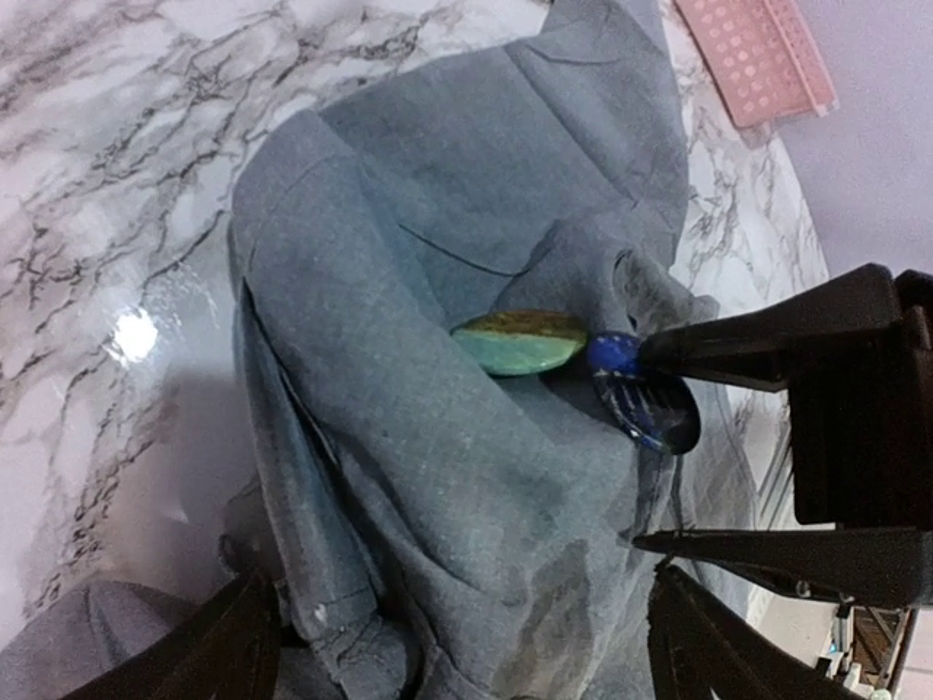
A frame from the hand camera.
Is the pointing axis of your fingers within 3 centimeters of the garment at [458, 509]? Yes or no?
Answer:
Yes
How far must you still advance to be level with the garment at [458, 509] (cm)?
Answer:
1.5
